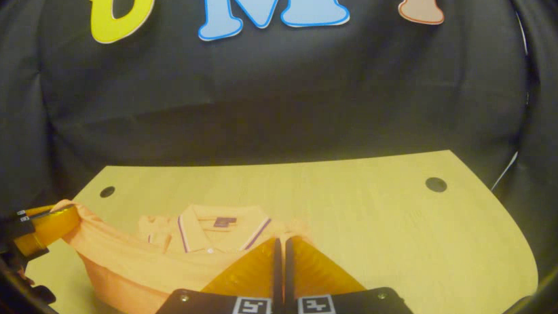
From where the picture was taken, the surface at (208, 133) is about 20 in away.
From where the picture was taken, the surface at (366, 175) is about 18 in away.
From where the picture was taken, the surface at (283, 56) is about 16 in away.
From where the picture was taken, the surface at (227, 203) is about 17 in away.
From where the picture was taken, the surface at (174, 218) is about 15 in away.
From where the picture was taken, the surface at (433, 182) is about 16 in away.
